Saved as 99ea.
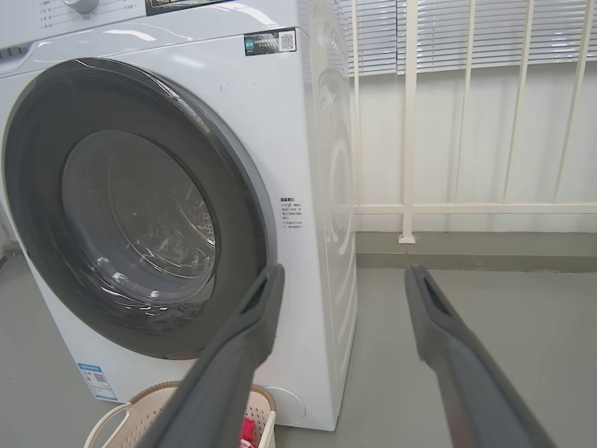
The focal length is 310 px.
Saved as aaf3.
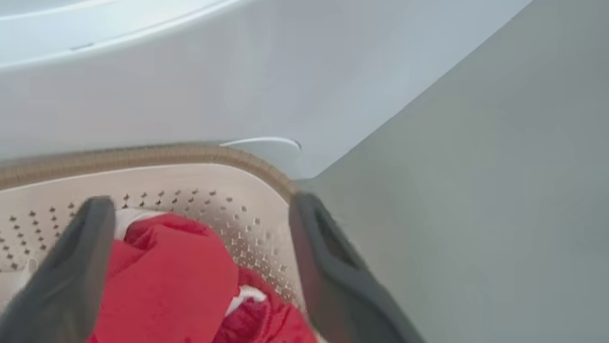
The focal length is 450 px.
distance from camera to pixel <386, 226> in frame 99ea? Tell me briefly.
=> Pixel <386, 226> in frame 99ea sits about 1.490 metres away.
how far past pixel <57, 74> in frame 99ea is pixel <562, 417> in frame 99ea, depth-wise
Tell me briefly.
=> It's 0.077 metres farther away.
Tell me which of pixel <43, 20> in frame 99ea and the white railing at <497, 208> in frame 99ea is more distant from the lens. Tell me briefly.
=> Looks like the white railing at <497, 208> in frame 99ea.
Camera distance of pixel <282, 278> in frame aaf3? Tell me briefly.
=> I'd estimate 0.320 metres.
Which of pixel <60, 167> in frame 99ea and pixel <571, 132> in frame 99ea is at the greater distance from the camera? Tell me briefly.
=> Pixel <571, 132> in frame 99ea sits farther back.
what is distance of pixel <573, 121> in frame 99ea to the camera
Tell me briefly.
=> Its depth is about 1.058 metres.
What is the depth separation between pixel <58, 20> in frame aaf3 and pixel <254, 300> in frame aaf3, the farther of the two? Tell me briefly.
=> By about 0.122 metres.
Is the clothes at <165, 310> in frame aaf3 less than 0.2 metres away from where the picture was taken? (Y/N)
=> N.
